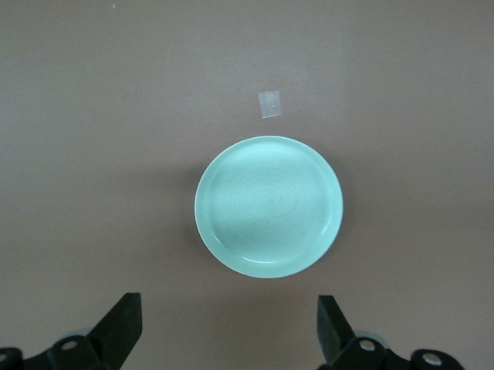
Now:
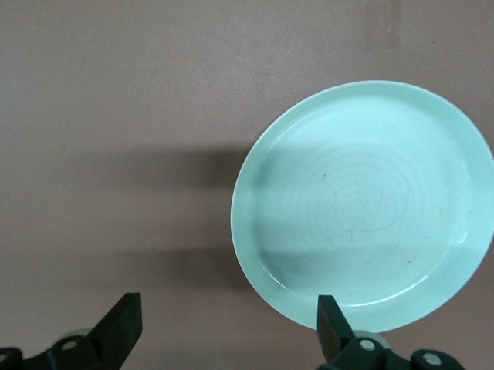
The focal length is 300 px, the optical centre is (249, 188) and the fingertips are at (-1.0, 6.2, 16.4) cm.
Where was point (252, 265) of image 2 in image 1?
[210, 240]
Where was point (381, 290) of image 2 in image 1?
[289, 252]
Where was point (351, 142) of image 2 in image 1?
[261, 167]
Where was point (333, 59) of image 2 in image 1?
[246, 122]
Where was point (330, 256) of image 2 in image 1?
[256, 233]
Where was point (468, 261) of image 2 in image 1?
[334, 230]
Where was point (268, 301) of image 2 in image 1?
[223, 262]
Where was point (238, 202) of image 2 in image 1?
[199, 204]
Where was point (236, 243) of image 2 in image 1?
[199, 228]
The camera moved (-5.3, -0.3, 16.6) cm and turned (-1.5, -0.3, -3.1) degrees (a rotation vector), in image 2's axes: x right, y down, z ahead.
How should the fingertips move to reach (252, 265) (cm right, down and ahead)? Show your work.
In image 1: (210, 240)
Lens distortion: small
Corrected for the turn = (210, 240) rotated by (1.5, 0.3, 3.1) degrees = (209, 230)
Parallax in x = 209 − 252 = -43 px
Pixels from centre = 209 − 249 = -40 px
Depth = (focal length × move right − pixels from centre × move ahead) ÷ parallax = (300 × (-5.3) − (-40) × 16.6) ÷ (-43) = (-1590 − (-664)) ÷ (-43) = -926 ÷ (-43) = 21.5 cm
Right of the camera = (x − centre x) × depth ÷ focal length = (252 − 249) × 21.5 ÷ 300 = 0.2 cm
Down from the camera = (y − centre y) × depth ÷ focal length = (265 − 188) × 21.5 ÷ 300 = 5.5 cm
From the fingertips = (right, down, depth) − fingertips = (0.2, 5.5, 21.5) − (-1.0, 6.2, 16.4) = (1.2, -0.7, 5.1) cm
If I closed now, would that point be between the fingertips? no
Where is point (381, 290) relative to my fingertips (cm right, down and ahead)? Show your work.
In image 1: (289, 252)
Lens distortion: small
Corrected for the turn = (289, 252) rotated by (1.5, 0.3, 3.1) degrees = (287, 246)
Parallax in x = 287 − 381 = -94 px
Pixels from centre = 287 − 249 = 38 px
Depth = (focal length × move right − pixels from centre × move ahead) ÷ parallax = (300 × (-5.3) − 38 × 16.6) ÷ (-94) = (-1590 − 630.8) ÷ (-94) = -2220.8 ÷ (-94) = 23.6 cm
Right of the camera ≈ 10.5 cm
Down from the camera ≈ 8.2 cm
From the fingertips = (right, down, depth) − fingertips = (10.5, 8.2, 23.6) − (-1.0, 6.2, 16.4) = (11.5, 2.0, 7.2) cm
If I closed now, would that point be between the fingertips? no
